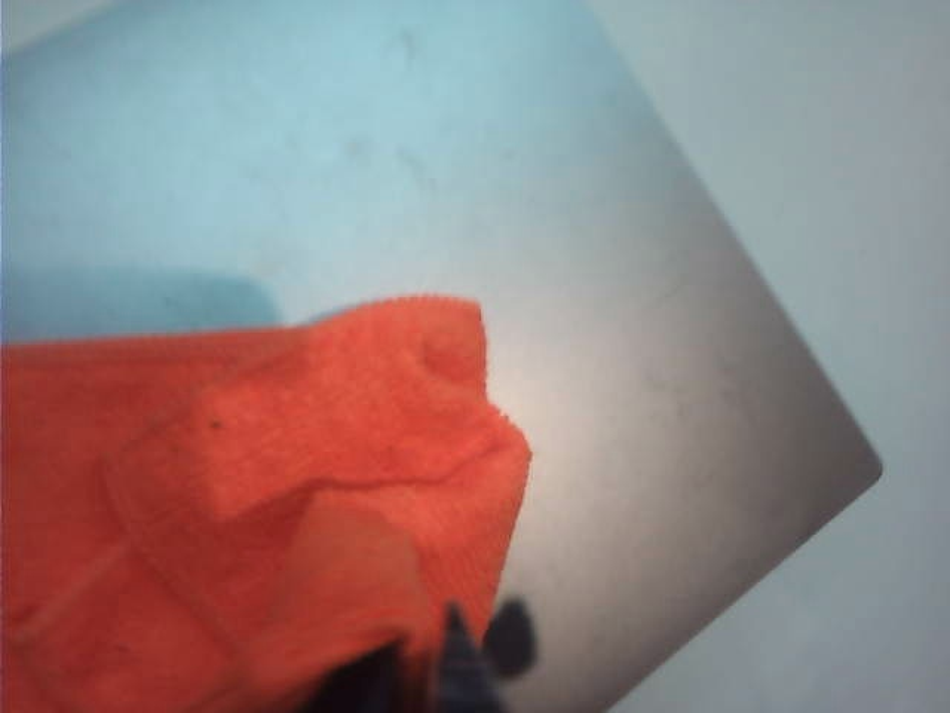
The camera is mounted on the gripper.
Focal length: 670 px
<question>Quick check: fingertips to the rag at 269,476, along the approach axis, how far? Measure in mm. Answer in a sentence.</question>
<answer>The remaining forward travel before the fingers are even with the rag at 269,476 is 50 millimetres.</answer>
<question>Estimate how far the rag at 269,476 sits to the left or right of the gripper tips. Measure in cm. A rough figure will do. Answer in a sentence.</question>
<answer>The side offset from the fingertips to the rag at 269,476 works out to 4 centimetres to the left.</answer>
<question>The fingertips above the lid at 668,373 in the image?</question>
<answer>No.</answer>
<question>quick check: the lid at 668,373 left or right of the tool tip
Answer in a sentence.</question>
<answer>To grasp the lid at 668,373, the jaws have to slide right.</answer>
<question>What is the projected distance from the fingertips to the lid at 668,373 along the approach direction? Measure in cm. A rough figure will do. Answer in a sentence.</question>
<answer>The forward offset of the lid at 668,373 from the gripper's fingertips along the gripper's axis is 11 centimetres.</answer>
